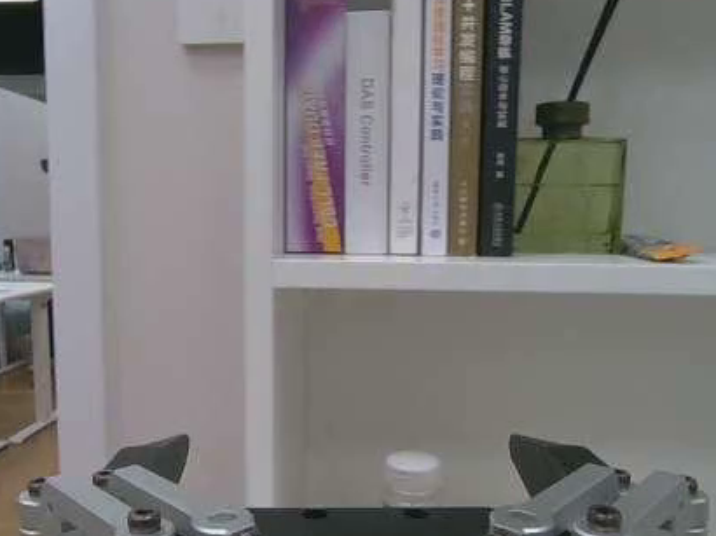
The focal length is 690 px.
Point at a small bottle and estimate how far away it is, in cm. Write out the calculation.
Pixel: (411, 474)
Edges: (385, 479), (440, 479)
Apparent size = 440 - 385 = 55 px
True size ≈ 3.8 cm
Distance = focal length × true size / apparent size = 690 × 3.8 / 55 = 47.7 cm
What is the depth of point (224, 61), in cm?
65.8
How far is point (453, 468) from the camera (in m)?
0.689
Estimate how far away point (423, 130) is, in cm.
47.1
